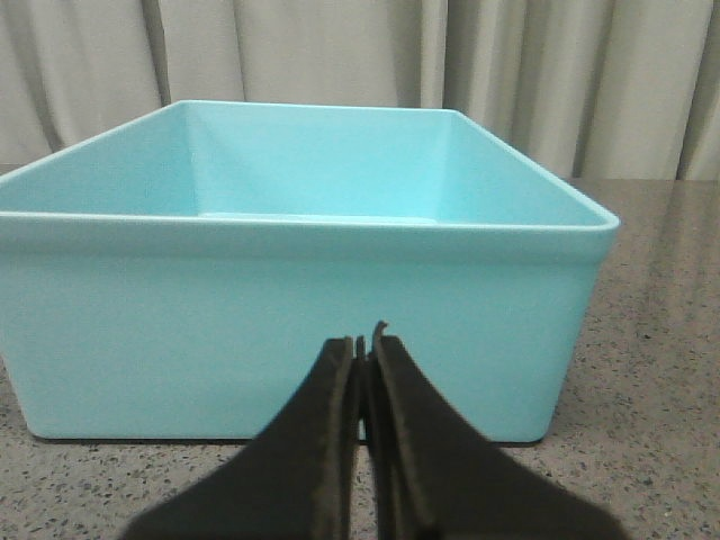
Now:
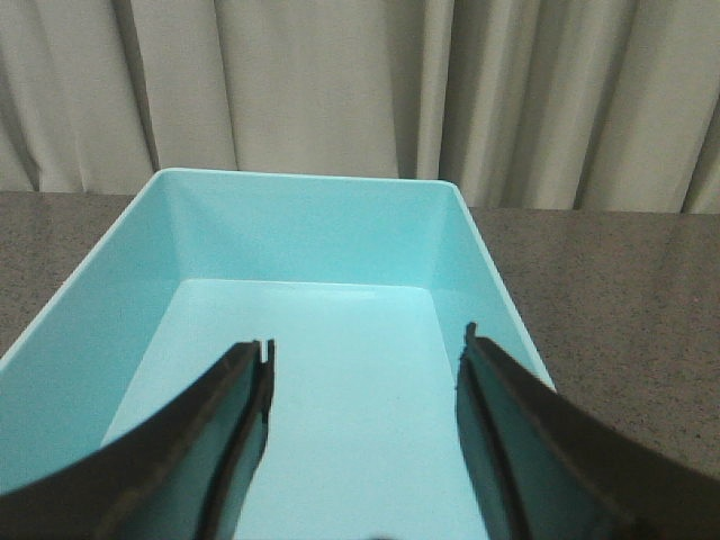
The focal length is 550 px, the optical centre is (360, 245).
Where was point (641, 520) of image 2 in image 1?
on the gripper
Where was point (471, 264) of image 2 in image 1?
[476, 156]
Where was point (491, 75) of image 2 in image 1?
[487, 47]
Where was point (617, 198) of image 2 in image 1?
[615, 168]
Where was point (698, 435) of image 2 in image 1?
[708, 311]
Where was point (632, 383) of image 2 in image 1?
[640, 279]
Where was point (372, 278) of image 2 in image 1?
[381, 211]
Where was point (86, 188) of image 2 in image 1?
hidden
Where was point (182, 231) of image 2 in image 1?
[199, 162]
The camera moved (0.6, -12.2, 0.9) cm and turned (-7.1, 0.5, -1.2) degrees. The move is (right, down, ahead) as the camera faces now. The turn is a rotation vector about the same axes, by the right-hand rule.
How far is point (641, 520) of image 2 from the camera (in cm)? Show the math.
In image 1: it moves with the camera, so can't triangulate
Depth by eye ≈ 5.8 cm
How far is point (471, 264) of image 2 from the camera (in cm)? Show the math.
In image 1: (476, 156)
Lens distortion: small
Without the rotation = (476, 156) rotated by (7.1, -0.5, 1.2) degrees = (477, 87)
Parallax in y = 87 − 264 = -177 px
Pixels from centre = 87 − 245 = -158 px
Depth = (focal length × move down − pixels from centre × move ahead) / parallax = (550 × (-12.2) − (-158) × 0.9) / (-177) = (-6710 − (-142.2)) / (-177) = -6567.8 / (-177) = 37.1 cm
